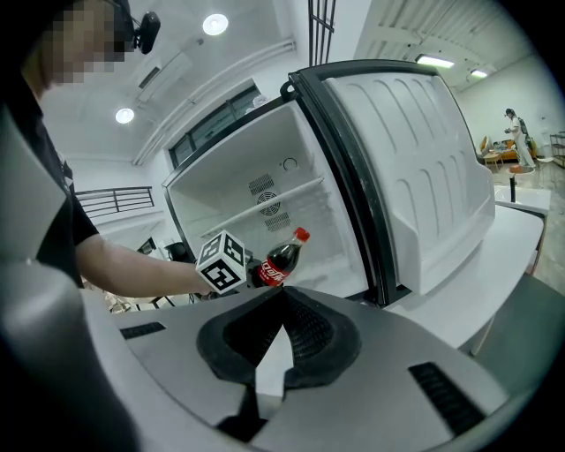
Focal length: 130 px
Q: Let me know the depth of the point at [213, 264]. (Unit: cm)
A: About 19.3 cm
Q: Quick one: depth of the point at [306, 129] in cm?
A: About 20.5 cm
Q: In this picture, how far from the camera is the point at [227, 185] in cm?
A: About 45.4 cm
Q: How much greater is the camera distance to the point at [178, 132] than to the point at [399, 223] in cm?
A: About 275.2 cm
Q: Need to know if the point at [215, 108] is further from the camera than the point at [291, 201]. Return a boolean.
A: True
